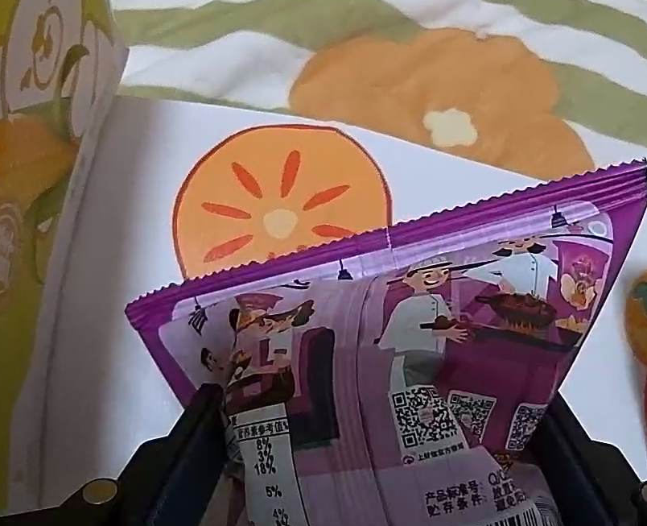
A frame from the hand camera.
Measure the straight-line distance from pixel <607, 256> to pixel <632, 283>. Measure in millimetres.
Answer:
roughly 121 mm
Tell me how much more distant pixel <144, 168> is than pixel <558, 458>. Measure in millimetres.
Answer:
roughly 99 mm
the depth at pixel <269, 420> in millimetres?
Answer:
roughly 95 mm
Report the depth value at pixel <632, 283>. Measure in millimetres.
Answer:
roughly 184 mm
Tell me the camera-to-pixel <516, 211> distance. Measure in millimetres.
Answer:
roughly 100 mm
